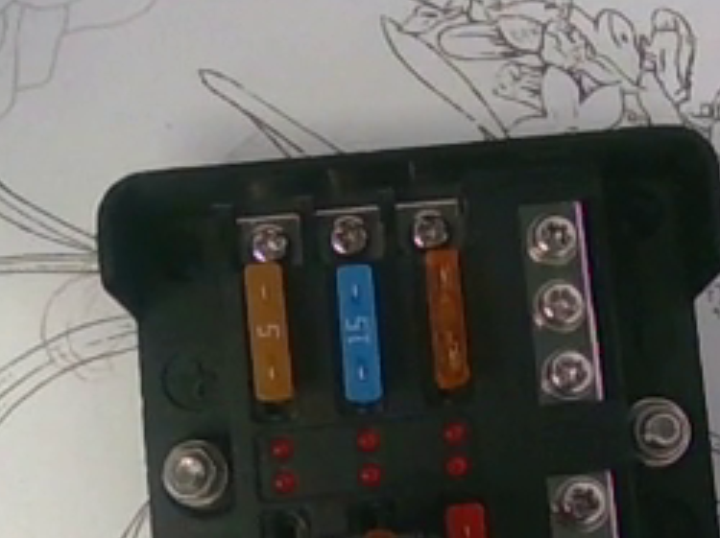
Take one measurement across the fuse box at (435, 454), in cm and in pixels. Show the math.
True span ≈ 8.3 cm
Opposite edges: (149, 480), (708, 430)
Span in the image = √((708 - 149)² + (480 - 430)²) = 561 px
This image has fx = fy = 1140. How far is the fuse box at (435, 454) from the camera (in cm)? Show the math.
Depth = focal length · true span / span in the image = 1140 · 8.3 / 561 = 16.9 cm
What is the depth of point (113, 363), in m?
0.191
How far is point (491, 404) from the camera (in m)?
0.159
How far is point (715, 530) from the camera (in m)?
0.165
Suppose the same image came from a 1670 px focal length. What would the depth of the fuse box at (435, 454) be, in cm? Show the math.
Depth = focal length · true span / span in the image = 1670 · 8.3 / 561 = 24.7 cm
